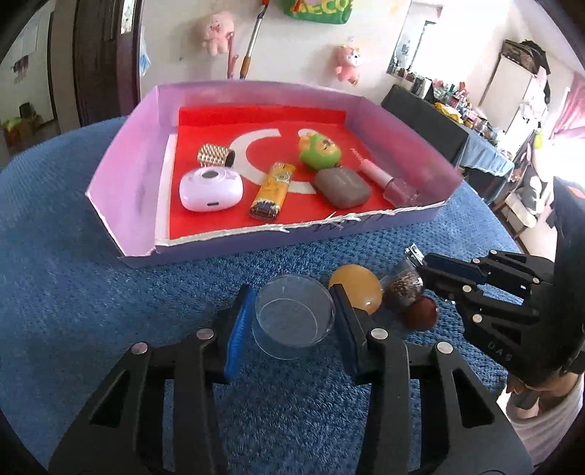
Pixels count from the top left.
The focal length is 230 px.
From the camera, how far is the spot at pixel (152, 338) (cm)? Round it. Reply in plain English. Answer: From the viewpoint of this photo, the spot at pixel (152, 338) is 10 centimetres away.
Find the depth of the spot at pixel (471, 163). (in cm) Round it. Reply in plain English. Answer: In camera coordinates, the spot at pixel (471, 163) has a depth of 97 centimetres.
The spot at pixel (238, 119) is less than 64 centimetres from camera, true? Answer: yes
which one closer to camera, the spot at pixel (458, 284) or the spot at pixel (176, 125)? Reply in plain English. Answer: Comparing the spot at pixel (458, 284) and the spot at pixel (176, 125), the smaller distance from the camera belongs to the spot at pixel (458, 284).
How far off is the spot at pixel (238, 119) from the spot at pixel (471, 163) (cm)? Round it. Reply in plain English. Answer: From the spot at pixel (471, 163) to the spot at pixel (238, 119) it is 136 centimetres.
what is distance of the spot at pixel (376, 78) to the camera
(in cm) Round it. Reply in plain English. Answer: The scene depth at the spot at pixel (376, 78) is 112 centimetres.
